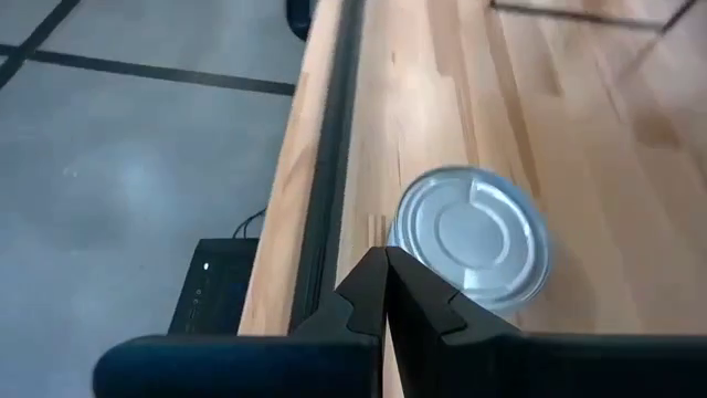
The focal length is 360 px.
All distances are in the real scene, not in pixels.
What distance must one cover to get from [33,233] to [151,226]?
325 mm

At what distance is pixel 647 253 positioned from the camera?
0.235 meters

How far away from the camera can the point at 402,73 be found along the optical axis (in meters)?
0.300

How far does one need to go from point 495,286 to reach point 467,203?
0.047 meters

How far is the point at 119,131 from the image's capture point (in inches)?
50.53

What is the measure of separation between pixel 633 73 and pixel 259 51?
4.957 ft

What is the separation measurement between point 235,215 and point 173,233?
191 mm

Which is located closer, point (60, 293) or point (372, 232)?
point (372, 232)

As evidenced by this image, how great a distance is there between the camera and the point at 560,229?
237mm

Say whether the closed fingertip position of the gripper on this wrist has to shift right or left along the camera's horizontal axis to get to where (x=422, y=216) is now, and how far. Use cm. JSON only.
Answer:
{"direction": "right", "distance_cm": 2.5}

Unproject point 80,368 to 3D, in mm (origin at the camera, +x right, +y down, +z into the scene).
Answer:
(-689, 416, 883)

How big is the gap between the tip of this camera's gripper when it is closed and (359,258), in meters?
0.102

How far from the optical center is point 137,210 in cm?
112.6

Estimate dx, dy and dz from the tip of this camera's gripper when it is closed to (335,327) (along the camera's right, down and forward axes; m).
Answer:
(-0.014, 0.002, -0.050)

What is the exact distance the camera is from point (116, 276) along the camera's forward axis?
1.009 meters

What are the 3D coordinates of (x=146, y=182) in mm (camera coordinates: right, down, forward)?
(-698, -64, 1184)

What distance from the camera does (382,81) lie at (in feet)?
0.958

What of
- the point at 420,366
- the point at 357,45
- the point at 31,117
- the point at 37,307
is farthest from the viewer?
the point at 31,117

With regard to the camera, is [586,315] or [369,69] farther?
[369,69]

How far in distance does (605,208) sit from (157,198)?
122.2 centimetres

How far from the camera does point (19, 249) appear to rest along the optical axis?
101.4cm

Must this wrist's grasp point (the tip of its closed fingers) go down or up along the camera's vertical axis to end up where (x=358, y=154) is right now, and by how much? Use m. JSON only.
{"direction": "up", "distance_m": 0.052}

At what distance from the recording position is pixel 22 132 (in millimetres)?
1236

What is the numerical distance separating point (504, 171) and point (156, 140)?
132.5cm

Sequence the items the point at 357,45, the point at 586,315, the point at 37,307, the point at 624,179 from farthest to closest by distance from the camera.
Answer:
the point at 37,307 > the point at 357,45 > the point at 624,179 > the point at 586,315

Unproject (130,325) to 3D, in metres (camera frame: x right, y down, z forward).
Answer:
(-0.603, 0.331, 0.949)

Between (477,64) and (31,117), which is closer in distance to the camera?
(477,64)
